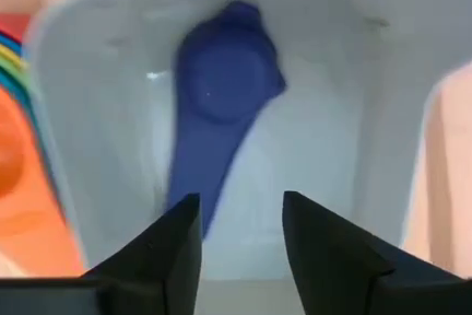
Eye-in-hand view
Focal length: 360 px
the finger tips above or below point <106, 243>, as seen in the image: Above.
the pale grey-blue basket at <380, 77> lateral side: Right.
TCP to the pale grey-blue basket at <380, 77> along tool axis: 3.5 inches.
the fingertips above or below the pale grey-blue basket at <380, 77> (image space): Below.
